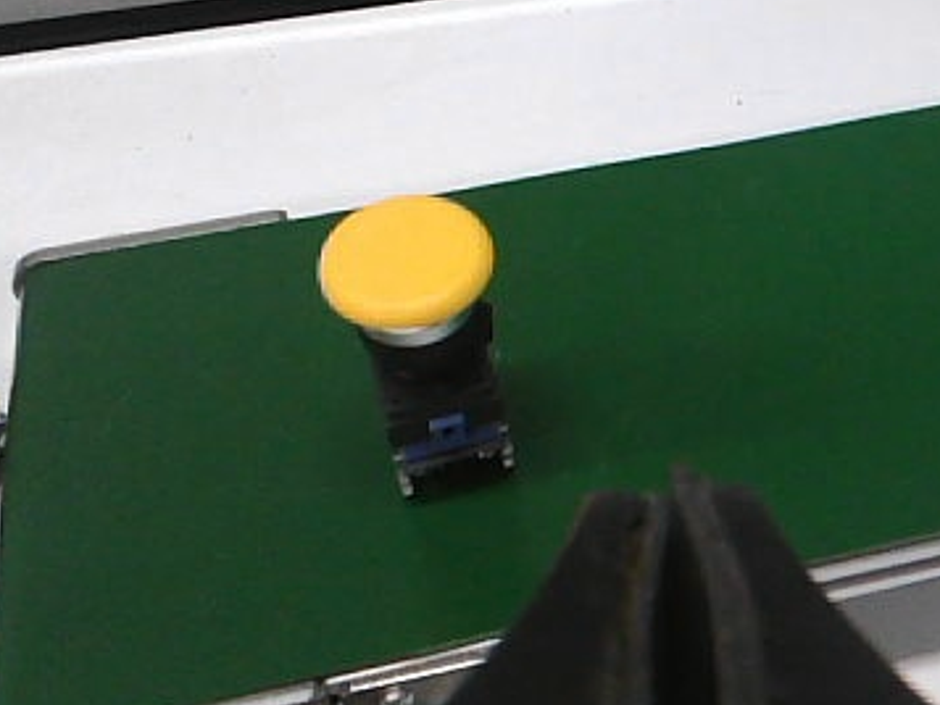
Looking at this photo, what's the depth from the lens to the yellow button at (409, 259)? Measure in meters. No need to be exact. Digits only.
0.27
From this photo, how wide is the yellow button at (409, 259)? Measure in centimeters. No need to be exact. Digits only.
4
